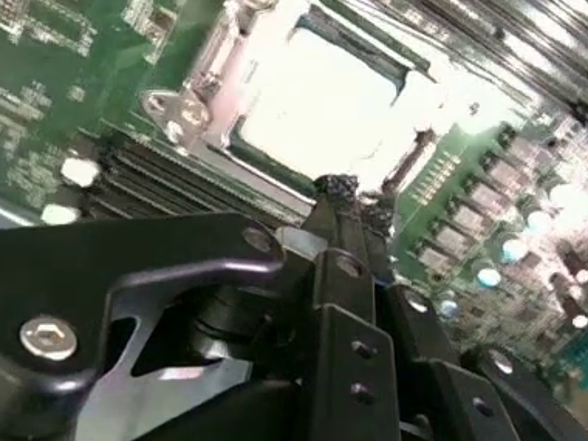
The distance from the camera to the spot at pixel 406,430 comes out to 3.5 in.
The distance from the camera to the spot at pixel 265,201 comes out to 9.1 in.
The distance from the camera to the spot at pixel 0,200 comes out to 9.2 in.
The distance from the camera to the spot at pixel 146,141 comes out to 8.8 in.
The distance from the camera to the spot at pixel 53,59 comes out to 8.3 in.
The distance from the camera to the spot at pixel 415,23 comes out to 7.9 in.
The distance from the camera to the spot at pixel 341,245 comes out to 5.3 in.
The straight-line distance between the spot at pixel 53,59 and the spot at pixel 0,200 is 2.3 in.
